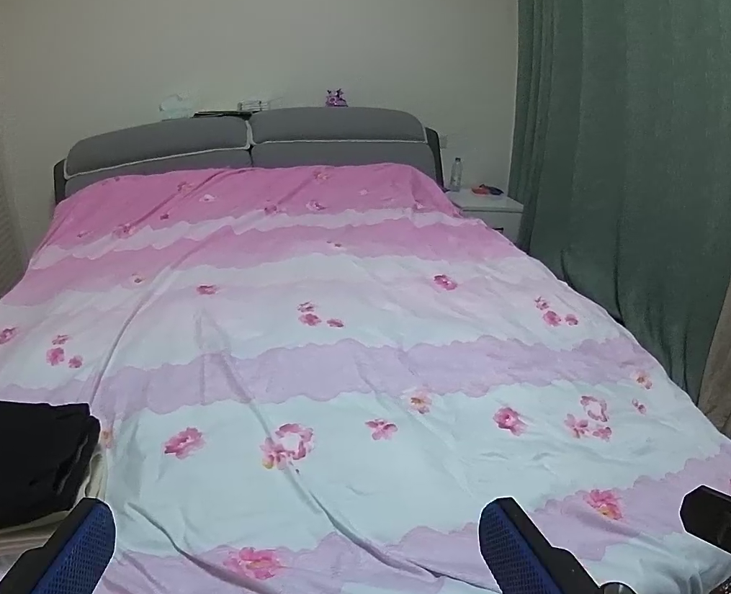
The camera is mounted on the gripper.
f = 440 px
### How long would a straight line from the grey headboard at 243,149 to the point at 1,465 be?
Approximately 176.4 cm.

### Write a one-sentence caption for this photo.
A bed with a pink, white and purple floral cover stands beside a green curtain in a bedroom.

### Work out how far the grey headboard at 243,149 is from the camera's viewpoint.
Approximately 192.8 cm.

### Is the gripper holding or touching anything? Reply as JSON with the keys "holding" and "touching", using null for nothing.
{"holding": null, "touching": null}

### Range to the surface at 327,502?
Approximately 55.5 cm.

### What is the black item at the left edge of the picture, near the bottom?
It is a piece of folded black fabric, probably clothing, lying on top of some lighter cloth.

